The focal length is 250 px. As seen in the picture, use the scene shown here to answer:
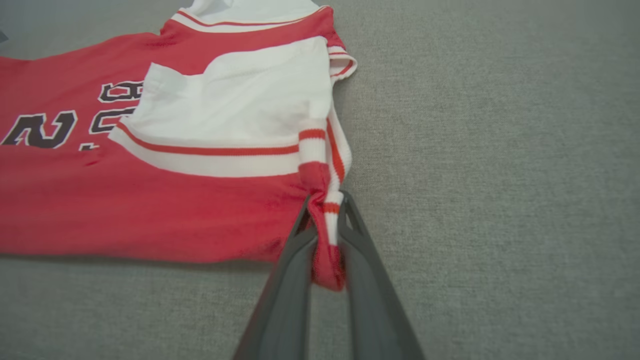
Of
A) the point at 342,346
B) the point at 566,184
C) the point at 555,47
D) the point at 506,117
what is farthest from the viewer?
the point at 555,47

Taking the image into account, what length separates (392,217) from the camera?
0.12 metres

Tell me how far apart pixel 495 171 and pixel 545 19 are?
0.19m

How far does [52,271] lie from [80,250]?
0.91 inches

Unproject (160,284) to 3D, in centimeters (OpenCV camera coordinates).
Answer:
(-7.9, 5.3, 12.0)

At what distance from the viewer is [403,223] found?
0.12 meters

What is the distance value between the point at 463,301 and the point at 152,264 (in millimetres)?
151

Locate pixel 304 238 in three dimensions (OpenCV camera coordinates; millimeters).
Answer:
(-5, 19, 78)

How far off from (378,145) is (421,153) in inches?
0.96

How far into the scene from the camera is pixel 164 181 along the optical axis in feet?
0.46

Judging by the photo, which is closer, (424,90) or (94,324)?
(94,324)

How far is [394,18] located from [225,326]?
26.2 centimetres

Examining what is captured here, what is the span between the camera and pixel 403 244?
0.12 metres

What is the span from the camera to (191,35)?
0.21 meters

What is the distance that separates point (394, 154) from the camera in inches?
5.56

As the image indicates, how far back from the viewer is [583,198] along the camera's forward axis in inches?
4.69

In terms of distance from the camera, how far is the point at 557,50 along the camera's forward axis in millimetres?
178

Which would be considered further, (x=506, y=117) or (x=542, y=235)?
(x=506, y=117)

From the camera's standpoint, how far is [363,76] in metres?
0.18

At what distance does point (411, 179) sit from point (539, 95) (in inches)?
4.29

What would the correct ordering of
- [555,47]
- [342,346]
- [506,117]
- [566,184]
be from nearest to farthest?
[342,346], [566,184], [506,117], [555,47]

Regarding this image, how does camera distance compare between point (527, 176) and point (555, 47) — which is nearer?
point (527, 176)

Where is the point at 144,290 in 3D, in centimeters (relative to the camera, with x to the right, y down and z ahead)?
(-8.7, 5.6, 12.0)
